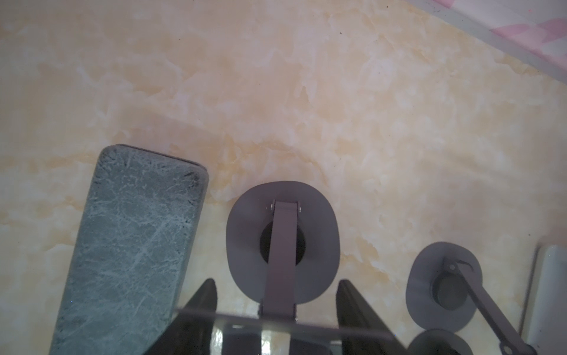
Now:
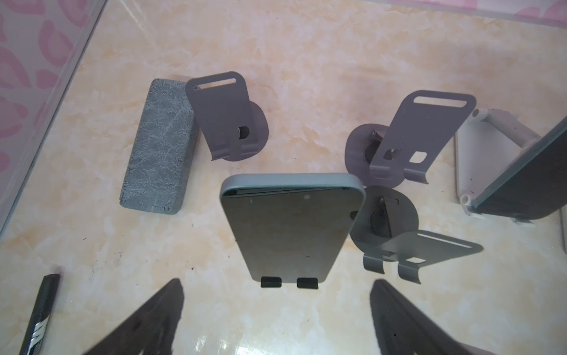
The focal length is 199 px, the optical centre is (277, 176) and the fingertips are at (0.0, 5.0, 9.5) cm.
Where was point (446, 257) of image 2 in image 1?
out of view
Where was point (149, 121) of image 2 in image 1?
[98, 242]
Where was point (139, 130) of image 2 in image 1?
[77, 262]
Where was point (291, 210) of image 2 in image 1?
out of view
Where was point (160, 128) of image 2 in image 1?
[123, 257]
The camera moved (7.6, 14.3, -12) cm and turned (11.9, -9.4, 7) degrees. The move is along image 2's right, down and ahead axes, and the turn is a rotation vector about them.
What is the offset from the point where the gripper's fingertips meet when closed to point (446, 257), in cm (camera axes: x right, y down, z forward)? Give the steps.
In image 1: out of view, so can't triangulate
Depth ≈ 17.2 cm
Right of the camera ≈ 14.7 cm
Down from the camera ≈ 6.5 cm
Offset = (right, down, depth) − fingertips = (14.7, 6.5, 17.2) − (0.0, 5.0, 9.5) = (14.7, 1.5, 7.7) cm
Between the fingers? no
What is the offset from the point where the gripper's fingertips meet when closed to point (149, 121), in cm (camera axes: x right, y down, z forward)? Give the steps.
In image 1: (98, 242)
Lens distortion: small
With the camera's turn undone = (98, 242) rotated by (-11.9, 9.4, -7) degrees = (147, 300)
Parallax in y = 300 − 121 = 179 px
Pixels from centre = 300 − 176 = 124 px
Depth = (focal length × move down − pixels from centre × move ahead) / parallax = (199 × 14.3 − 124 × (-12)) / 179 = (2845.7 − (-1488)) / 179 = 4333.7 / 179 = 24.2 cm
Right of the camera ≈ -15.6 cm
Down from the camera ≈ -6.4 cm
Offset = (right, down, depth) − fingertips = (-15.6, -6.4, 24.2) − (0.0, 5.0, 9.5) = (-15.6, -11.4, 14.7) cm
Between the fingers? no
